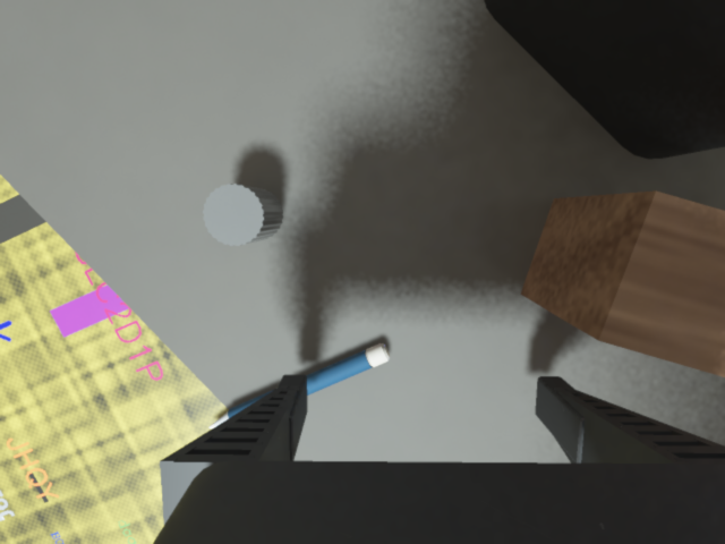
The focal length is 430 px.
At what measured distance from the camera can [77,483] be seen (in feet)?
0.655

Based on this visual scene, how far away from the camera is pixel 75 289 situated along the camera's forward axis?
186 mm

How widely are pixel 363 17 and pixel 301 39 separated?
2.5 centimetres

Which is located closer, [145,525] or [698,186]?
[698,186]

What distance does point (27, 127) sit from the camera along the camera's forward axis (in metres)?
0.177

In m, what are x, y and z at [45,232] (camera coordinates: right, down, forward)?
(-0.136, -0.017, 0.183)

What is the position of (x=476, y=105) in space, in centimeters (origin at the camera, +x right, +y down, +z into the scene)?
(4.5, -6.5, 16.8)

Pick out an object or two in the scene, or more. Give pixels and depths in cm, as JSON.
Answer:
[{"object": "pen", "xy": [329, 375], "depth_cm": 17.8}, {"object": "cap", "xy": [241, 214], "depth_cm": 14.8}, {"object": "block", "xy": [637, 274], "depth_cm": 11.1}]

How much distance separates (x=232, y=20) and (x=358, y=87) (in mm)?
56

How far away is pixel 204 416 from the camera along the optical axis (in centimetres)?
19.2

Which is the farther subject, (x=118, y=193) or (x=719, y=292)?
(x=118, y=193)

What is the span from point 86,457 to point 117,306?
74mm

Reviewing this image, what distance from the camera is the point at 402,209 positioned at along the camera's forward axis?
0.175m

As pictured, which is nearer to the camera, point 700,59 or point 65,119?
point 700,59

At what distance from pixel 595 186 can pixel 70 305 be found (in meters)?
0.227

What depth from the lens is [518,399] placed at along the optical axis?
0.605 feet

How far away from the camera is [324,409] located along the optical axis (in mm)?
189

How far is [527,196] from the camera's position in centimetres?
17.2
